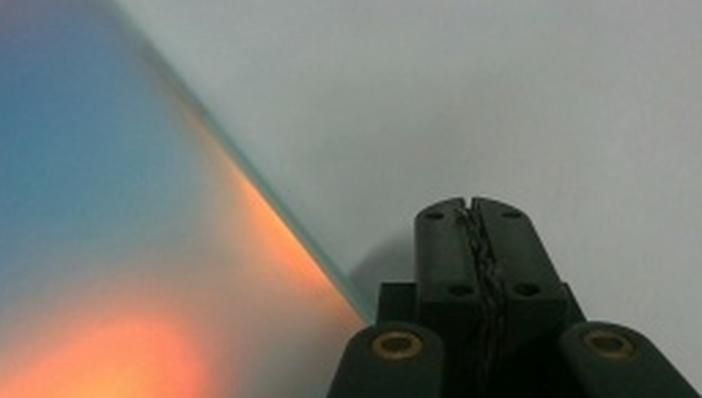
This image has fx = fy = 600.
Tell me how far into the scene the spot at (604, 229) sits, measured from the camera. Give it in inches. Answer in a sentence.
From where the picture was taken, the spot at (604, 229) is about 4.6 inches away.
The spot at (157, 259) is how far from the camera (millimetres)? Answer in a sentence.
The range from the camera to the spot at (157, 259) is 116 millimetres.
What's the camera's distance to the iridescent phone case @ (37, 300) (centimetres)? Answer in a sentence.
The iridescent phone case @ (37, 300) is at a depth of 11.3 centimetres.
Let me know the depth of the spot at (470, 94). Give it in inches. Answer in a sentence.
The depth of the spot at (470, 94) is 5.2 inches.
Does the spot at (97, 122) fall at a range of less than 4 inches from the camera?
No
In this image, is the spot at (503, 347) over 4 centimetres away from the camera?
Yes
